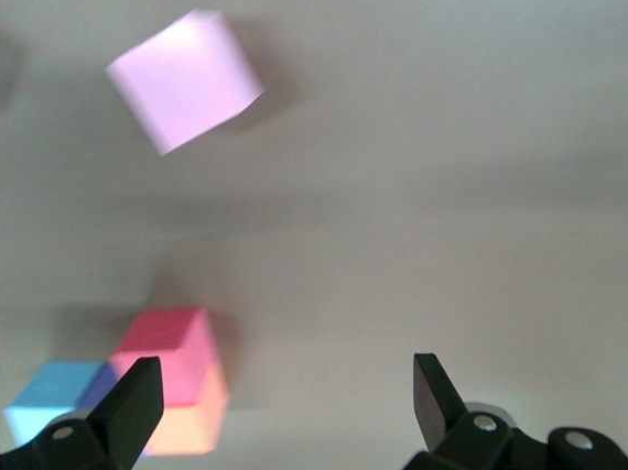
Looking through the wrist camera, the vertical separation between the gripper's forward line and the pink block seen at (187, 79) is 13 cm up.
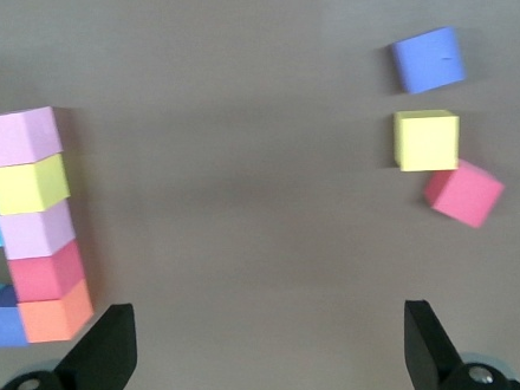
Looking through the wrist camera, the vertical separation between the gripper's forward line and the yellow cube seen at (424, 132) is 3 cm up.
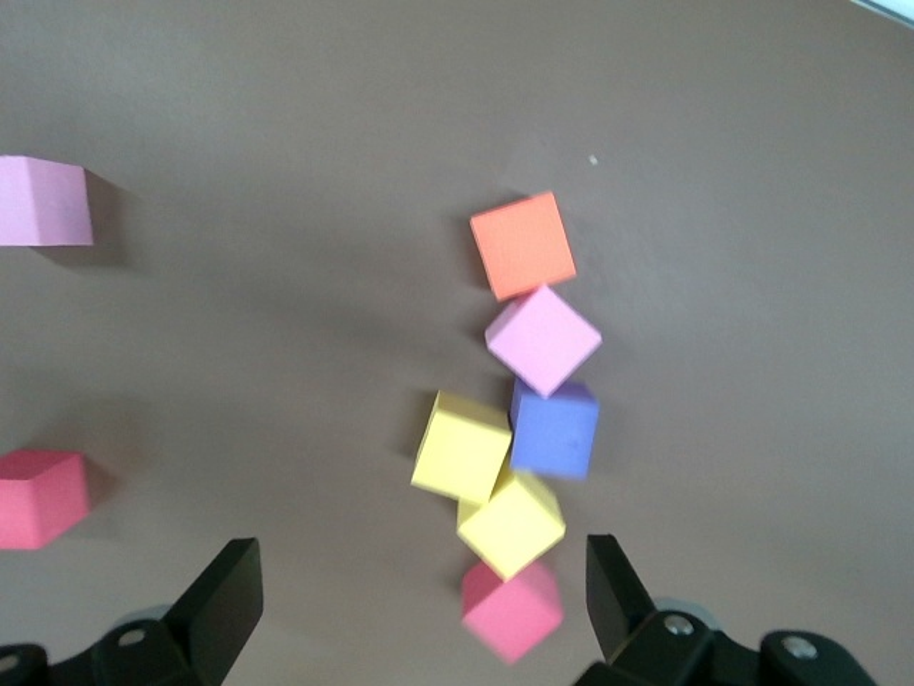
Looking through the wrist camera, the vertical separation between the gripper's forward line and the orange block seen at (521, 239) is 11 cm up.
